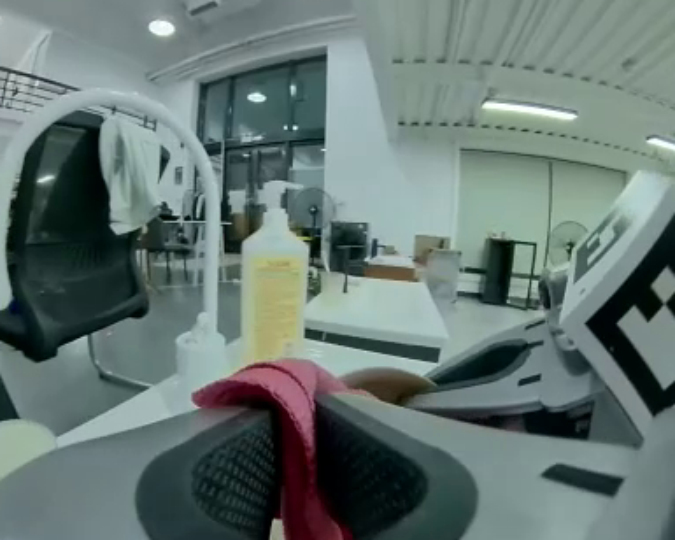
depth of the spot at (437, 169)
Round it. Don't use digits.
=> Four hundred fifty-eight centimetres
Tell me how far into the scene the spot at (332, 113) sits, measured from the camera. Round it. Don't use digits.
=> Four hundred sixty-five centimetres
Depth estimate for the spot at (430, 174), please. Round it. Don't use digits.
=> Four hundred sixty-one centimetres
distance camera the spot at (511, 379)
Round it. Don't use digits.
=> Thirteen centimetres
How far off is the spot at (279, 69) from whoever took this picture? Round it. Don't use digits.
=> Four hundred eighty-eight centimetres
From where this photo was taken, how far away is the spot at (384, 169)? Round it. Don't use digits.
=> Four hundred seventy-one centimetres
